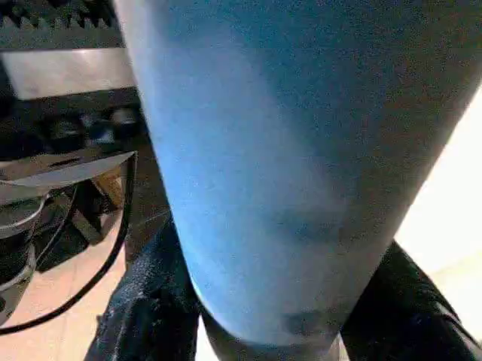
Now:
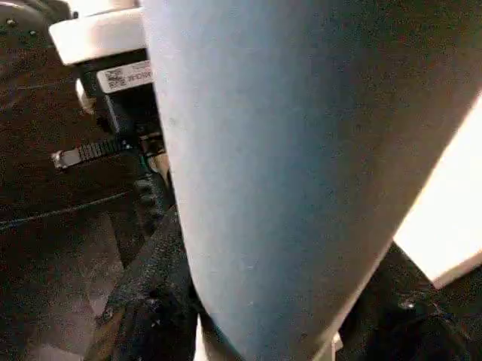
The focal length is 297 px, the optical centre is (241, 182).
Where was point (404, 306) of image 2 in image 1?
on the gripper
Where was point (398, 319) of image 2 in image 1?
on the gripper
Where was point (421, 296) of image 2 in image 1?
on the gripper
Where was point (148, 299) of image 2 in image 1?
on the gripper
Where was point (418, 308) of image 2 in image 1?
on the gripper
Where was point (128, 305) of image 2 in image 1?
on the gripper
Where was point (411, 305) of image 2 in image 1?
on the gripper
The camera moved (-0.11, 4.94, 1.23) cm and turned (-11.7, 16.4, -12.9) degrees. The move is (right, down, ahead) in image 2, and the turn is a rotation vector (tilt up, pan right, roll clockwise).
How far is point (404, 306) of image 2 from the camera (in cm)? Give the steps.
Same point in image 1: it moves with the camera, so can't triangulate
Depth ≈ 6.9 cm
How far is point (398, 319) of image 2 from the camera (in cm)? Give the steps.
Same point in image 1: it moves with the camera, so can't triangulate
Depth ≈ 6.8 cm
